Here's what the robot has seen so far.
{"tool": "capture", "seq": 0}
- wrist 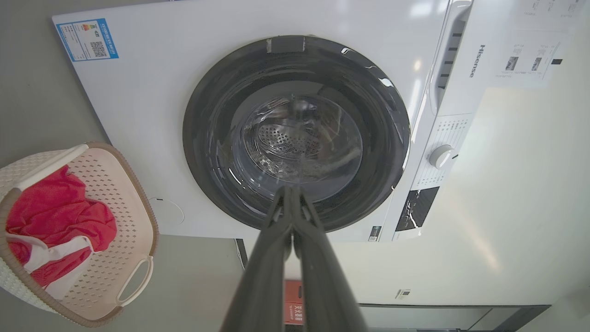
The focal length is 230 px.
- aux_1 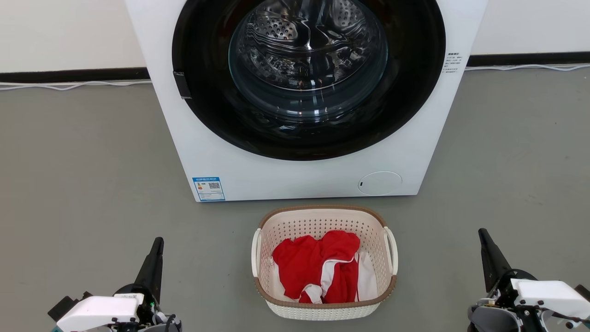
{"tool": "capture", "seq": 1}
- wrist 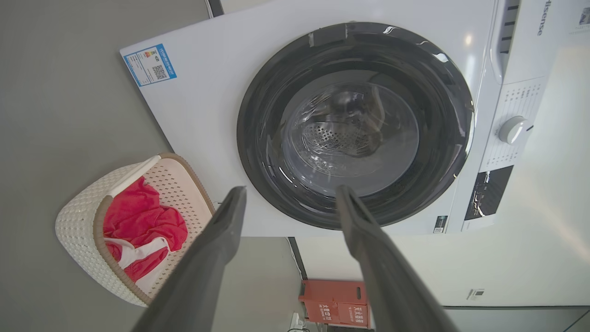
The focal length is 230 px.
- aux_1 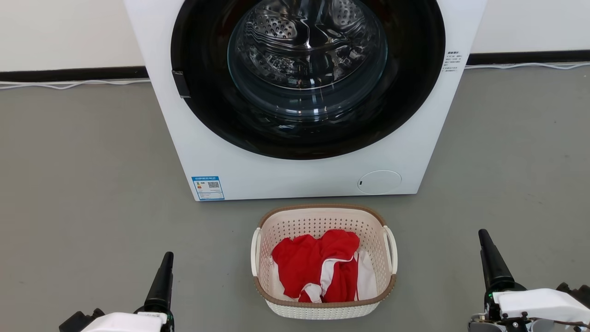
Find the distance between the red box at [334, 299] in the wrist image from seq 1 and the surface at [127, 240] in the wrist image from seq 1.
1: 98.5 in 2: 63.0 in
2

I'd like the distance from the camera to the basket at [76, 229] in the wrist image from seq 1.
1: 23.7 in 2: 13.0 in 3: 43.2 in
2

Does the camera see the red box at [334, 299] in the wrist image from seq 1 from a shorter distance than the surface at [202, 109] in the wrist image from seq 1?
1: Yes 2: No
2

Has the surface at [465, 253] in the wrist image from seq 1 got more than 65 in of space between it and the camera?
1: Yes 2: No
2

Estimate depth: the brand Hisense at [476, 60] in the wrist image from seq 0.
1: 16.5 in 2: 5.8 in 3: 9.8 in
1

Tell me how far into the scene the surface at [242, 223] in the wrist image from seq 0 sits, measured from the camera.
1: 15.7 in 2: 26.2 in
2

